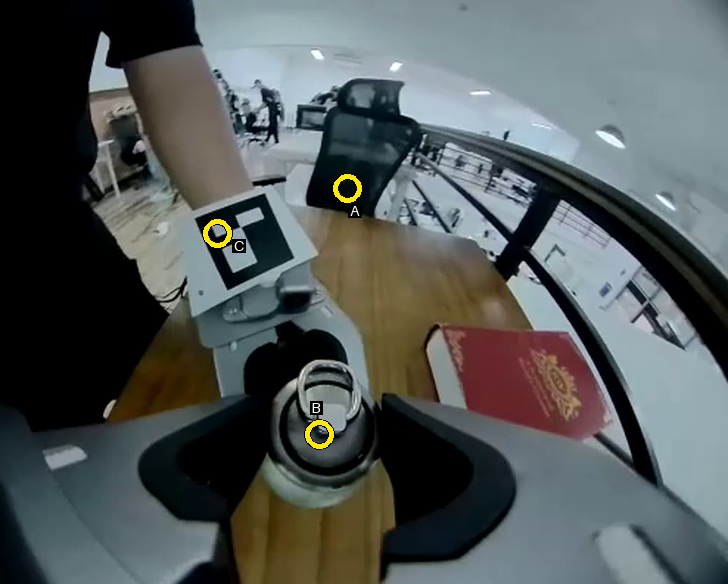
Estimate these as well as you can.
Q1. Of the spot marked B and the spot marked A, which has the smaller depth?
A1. The spot marked B.

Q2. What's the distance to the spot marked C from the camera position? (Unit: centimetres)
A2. 12 cm or so.

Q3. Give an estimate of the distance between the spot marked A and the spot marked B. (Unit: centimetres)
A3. Roughly 102 cm.

